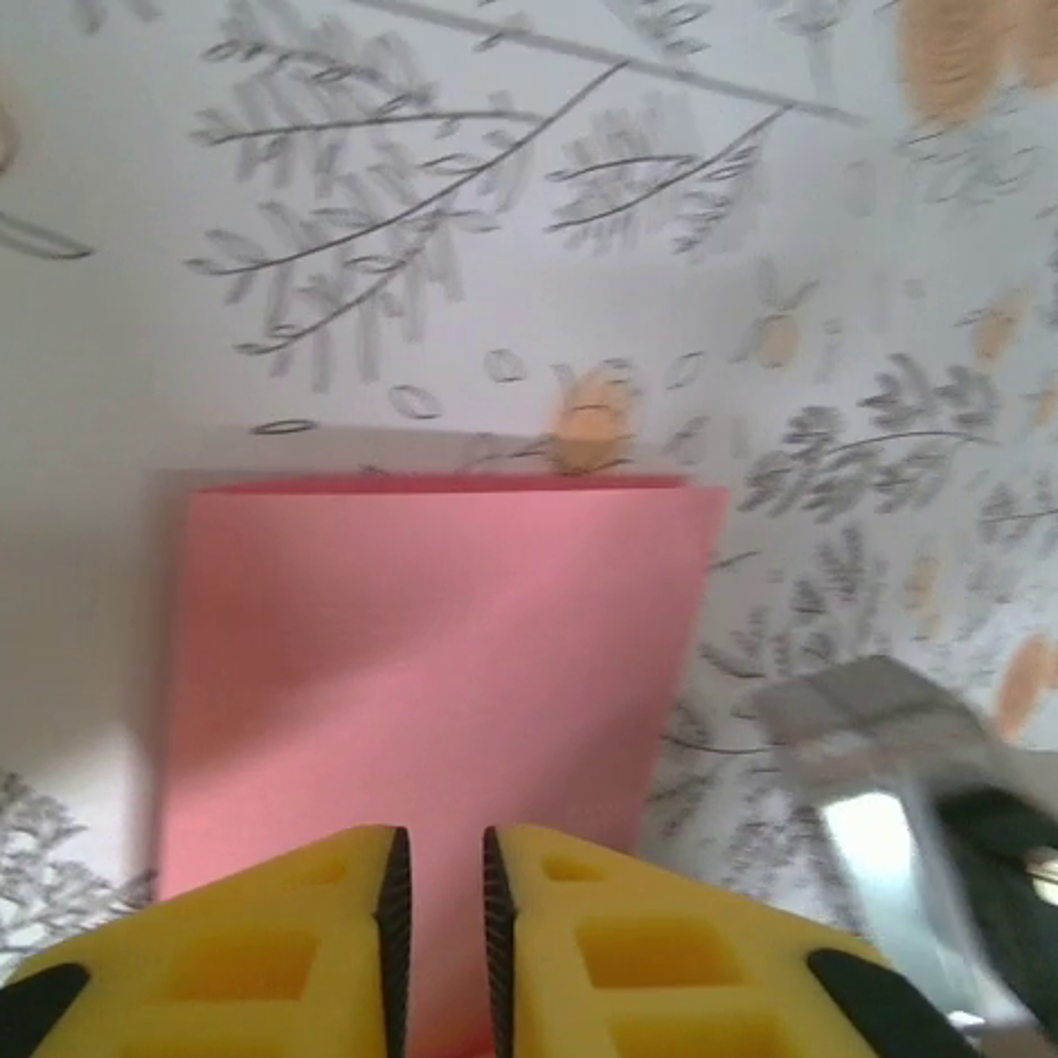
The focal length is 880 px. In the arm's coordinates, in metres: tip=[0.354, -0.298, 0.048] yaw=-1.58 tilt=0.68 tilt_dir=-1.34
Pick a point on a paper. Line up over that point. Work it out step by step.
Paper: pixel (435, 653)
Where the gripper would land: (301, 745)
Gap right in the image ≈ 0.021 m
Gap up in the image ≈ 0.007 m
Image right, in the arm's axes = (cos(yaw), sin(yaw)) = (cos(-1.58), sin(-1.58)) = (-0.009, -1.000)
Image up, in the arm's axes = (-sin(yaw), cos(yaw)) = (1.000, -0.009)
Move = gap right · image right + gap up · image up = 0.021 · (-0.009, -1.000) + 0.007 · (1.000, -0.009) = (0.007, -0.021) m
Goal = tip + move = (0.354, -0.298) + (0.007, -0.021) = (0.361, -0.319) m
Distance to move = √(0.007² + (-0.021)²) = 0.022 m
Lined up before moving (within 0.02 m)? 0.022 ≥ 0.02, so no
